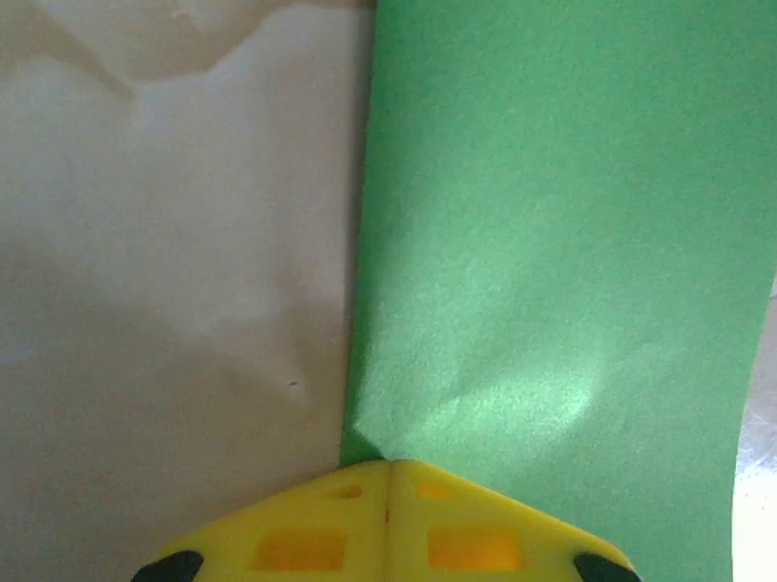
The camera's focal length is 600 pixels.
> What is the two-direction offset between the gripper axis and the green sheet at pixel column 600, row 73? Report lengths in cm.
2.8 centimetres to the right and 6.1 centimetres up
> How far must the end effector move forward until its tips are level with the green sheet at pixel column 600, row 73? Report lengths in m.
0.011 metres
